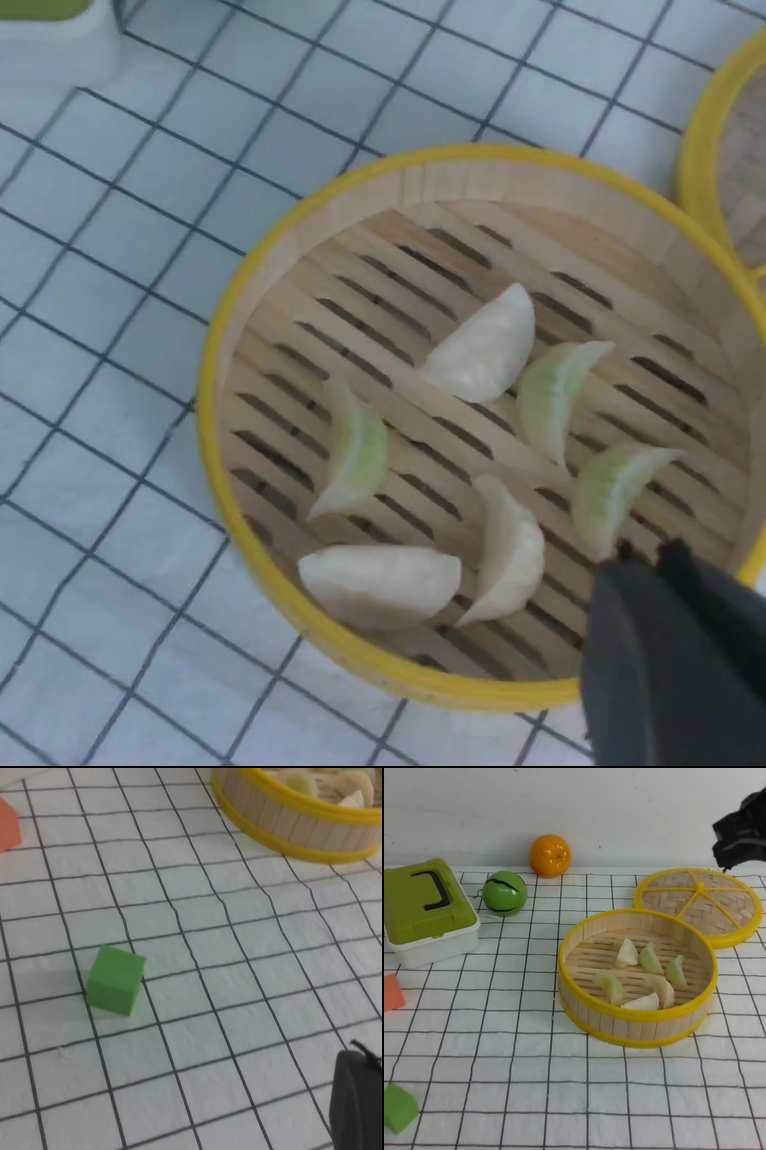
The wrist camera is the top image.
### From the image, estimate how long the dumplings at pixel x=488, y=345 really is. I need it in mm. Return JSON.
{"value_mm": 50}

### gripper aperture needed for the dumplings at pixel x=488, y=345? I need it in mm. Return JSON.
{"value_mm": 32}

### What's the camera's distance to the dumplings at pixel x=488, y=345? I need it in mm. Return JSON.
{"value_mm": 405}

